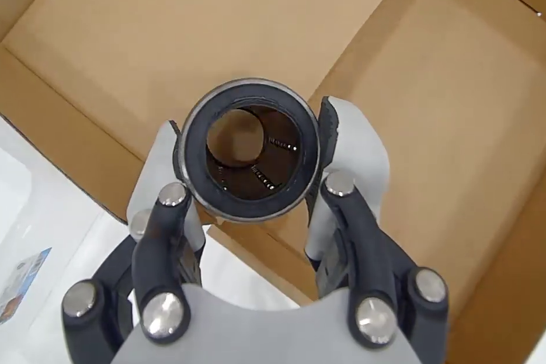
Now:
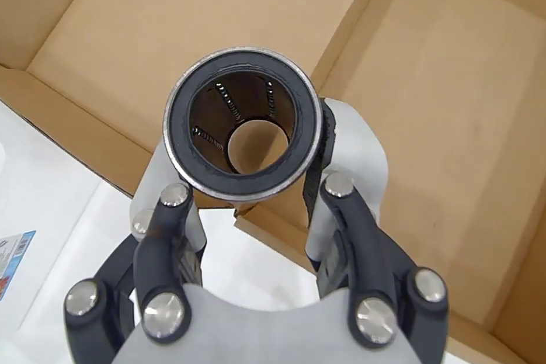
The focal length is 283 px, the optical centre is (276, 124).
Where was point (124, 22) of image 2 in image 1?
[150, 33]
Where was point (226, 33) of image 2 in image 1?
[263, 57]
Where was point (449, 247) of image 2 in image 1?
[456, 271]
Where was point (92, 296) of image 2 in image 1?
on the gripper
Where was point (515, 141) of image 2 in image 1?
[525, 173]
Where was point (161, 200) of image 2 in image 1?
on the gripper
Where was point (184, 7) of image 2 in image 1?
[218, 23]
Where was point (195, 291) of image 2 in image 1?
on the gripper
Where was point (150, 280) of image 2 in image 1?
on the gripper
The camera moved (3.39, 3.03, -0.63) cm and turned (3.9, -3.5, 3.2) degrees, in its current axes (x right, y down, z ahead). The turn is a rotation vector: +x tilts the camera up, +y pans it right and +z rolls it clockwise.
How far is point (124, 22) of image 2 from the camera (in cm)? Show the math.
In image 1: (150, 33)
Lens distortion: small
Corrected for the turn = (150, 33) rotated by (-3.9, 3.5, -3.2) degrees = (168, 62)
Shift in x = 168 - 124 = 44 px
Pixels from centre = 168 - 276 = -108 px
Depth = (focal length * move right - pixels from centre * move ahead) / shift = (283 * 3.39 - (-108) * (-0.63)) / 44 = (959.37 - 68.04) / 44 = 891.33 / 44 = 20.3 cm
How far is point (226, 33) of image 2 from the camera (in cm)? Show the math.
In image 1: (263, 57)
Lens distortion: small
Corrected for the turn = (263, 57) rotated by (-3.9, 3.5, -3.2) degrees = (277, 77)
Shift in x = 277 - 226 = 51 px
Pixels from centre = 277 - 276 = 1 px
Depth = (focal length * move right - pixels from centre * move ahead) / shift = (283 * 3.39 - 1 * (-0.63)) / 51 = (959.37 - (-0.63)) / 51 = 960 / 51 = 18.8 cm
